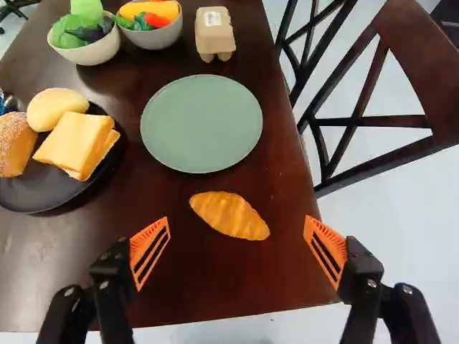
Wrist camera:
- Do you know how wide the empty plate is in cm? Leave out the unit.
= 25.1
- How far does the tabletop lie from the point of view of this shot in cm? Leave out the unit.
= 26.7
